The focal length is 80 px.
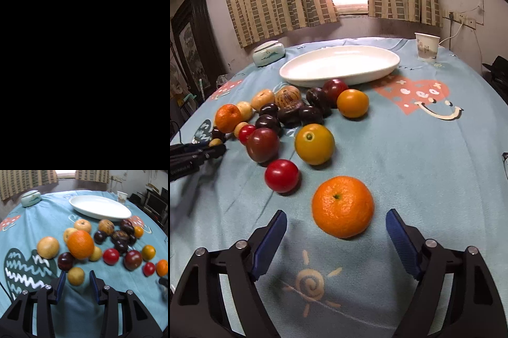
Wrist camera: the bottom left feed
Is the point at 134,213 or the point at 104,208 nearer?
the point at 104,208

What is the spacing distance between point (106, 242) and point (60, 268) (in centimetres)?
12.0

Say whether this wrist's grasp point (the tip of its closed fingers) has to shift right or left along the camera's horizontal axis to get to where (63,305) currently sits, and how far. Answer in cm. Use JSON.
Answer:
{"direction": "left", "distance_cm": 1.8}

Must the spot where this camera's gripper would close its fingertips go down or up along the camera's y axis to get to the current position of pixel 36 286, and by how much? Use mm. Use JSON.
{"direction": "down", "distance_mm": 24}

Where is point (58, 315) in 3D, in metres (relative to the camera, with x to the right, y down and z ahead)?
(-0.035, 0.090, 0.086)

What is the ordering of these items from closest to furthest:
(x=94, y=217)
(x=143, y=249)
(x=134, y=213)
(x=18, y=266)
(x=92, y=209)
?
(x=18, y=266) < (x=143, y=249) < (x=94, y=217) < (x=92, y=209) < (x=134, y=213)

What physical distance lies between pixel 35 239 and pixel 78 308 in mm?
177

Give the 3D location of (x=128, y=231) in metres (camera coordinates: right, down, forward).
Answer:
(0.116, -0.056, 0.176)

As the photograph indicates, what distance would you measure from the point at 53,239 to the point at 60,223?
99 millimetres

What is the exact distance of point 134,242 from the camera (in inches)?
6.67

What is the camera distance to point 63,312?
90mm

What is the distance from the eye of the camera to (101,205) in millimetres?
319

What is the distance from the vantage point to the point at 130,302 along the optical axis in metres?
0.053

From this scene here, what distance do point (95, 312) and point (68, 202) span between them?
1.393 ft

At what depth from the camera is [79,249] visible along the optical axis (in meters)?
0.109

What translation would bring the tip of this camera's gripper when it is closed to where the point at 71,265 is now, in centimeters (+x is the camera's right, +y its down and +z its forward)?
(-0.8, -1.4, -1.1)

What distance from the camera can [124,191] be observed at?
2.964ft

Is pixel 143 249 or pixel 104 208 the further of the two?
pixel 104 208

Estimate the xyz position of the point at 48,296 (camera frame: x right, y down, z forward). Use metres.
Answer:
(-0.034, 0.042, 0.064)

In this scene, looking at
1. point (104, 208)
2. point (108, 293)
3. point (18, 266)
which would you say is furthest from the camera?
point (104, 208)

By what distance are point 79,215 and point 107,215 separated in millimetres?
96

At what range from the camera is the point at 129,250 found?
0.577 feet

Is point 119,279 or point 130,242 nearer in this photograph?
point 119,279

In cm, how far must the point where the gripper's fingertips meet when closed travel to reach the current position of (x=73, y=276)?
2.3

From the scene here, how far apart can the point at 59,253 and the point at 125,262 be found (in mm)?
129

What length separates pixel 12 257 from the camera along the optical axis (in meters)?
0.127

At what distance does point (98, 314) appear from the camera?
92mm
